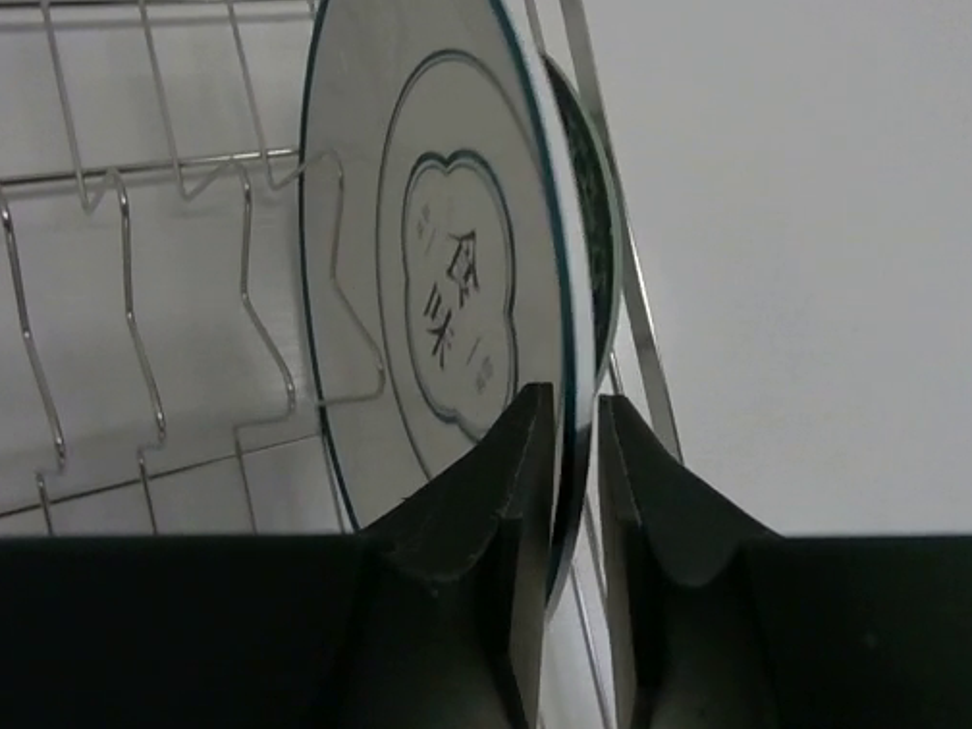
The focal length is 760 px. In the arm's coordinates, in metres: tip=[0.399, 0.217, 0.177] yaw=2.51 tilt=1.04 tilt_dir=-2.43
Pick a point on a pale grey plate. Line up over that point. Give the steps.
Pale grey plate: pixel (434, 270)
Going straight down, the gripper lands at: (568, 408)
Gap right in the image ≈ -0.013 m
Gap up in the image ≈ 0.040 m
Image right, in the arm's axes = (cos(yaw), sin(yaw)) = (cos(2.51), sin(2.51)) = (-0.807, 0.590)
Image up, in the arm's axes = (-sin(yaw), cos(yaw)) = (-0.590, -0.807)
Move = gap right × image right + gap up × image up = -0.013 × (-0.807, 0.590) + 0.040 × (-0.590, -0.807) = (-0.013, -0.040) m
Target = tip + move = (0.399, 0.217) + (-0.013, -0.040) = (0.386, 0.177) m
Length of the move = √((-0.013)² + (-0.040)²) = 0.042 m
Already lined up (within 0.02 m)? 0.042 ≥ 0.02, so no
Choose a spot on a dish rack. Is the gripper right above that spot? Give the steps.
Dish rack: pixel (135, 193)
Going straight down, the gripper lands at: (568, 408)
Gap right in the image ≈ -0.108 m
Gap up in the image ≈ 0.083 m
Image right, in the arm's axes = (cos(yaw), sin(yaw)) = (cos(2.51), sin(2.51)) = (-0.807, 0.590)
Image up, in the arm's axes = (-sin(yaw), cos(yaw)) = (-0.590, -0.807)
Move = gap right × image right + gap up × image up = -0.108 × (-0.807, 0.590) + 0.083 × (-0.590, -0.807) = (0.038, -0.131) m
Target = tip + move = (0.399, 0.217) + (0.038, -0.131) = (0.437, 0.086) m
Length of the move = √(0.038² + (-0.131)²) = 0.136 m
Lined up (within 0.02 m)? 0.136 ≥ 0.02, so no
